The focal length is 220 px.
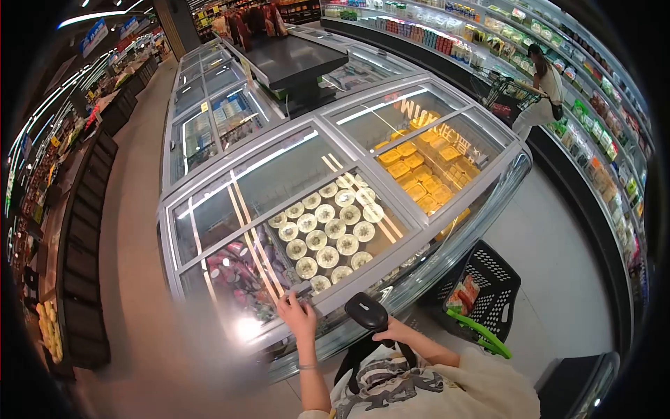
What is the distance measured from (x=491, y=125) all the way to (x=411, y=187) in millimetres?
607

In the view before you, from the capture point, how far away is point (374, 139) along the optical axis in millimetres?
1118

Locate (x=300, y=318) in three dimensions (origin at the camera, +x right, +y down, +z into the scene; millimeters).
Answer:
(-81, 254, 454)

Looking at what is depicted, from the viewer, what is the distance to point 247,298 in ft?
2.88

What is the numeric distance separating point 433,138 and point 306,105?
29.73 inches

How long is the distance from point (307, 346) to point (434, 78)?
145.0 centimetres

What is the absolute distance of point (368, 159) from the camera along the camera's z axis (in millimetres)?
725

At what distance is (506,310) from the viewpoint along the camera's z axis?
720 mm

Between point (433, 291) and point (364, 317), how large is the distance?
0.87m

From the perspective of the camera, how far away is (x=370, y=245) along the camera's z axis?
3.520 feet

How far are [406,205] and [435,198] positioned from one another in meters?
0.57

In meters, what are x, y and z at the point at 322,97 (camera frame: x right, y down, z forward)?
(-0.058, -0.533, 0.917)

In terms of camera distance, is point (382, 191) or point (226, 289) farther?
point (226, 289)

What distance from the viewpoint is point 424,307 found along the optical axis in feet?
3.74

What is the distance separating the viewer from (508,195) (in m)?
0.76

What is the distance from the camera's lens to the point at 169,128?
1063 millimetres

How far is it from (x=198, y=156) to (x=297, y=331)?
1417mm

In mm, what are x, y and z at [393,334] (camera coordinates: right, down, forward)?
(127, 271, 398)

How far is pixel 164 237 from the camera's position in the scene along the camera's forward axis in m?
0.65
